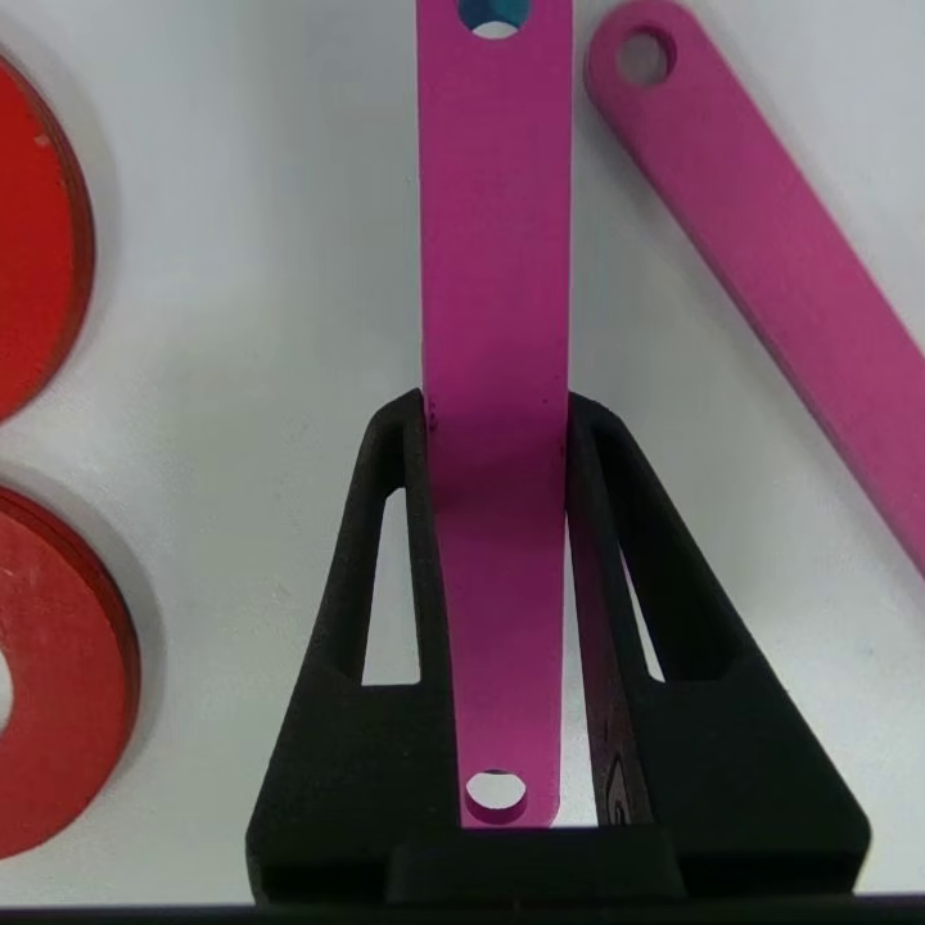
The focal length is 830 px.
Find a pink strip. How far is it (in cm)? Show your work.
Pixel: (686, 120)
Edge pixels: (783, 371), (886, 300)
Size in pixels = sqrt((886 - 783)^2 + (371 - 300)^2) = 125 px
Actual size ≈ 1.9 cm
Distance = focal length * actual size / size in pixels = 830 * 1.9 / 125 = 12.6 cm
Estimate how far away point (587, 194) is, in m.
0.13
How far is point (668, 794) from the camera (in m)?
0.07
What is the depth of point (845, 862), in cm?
6.4
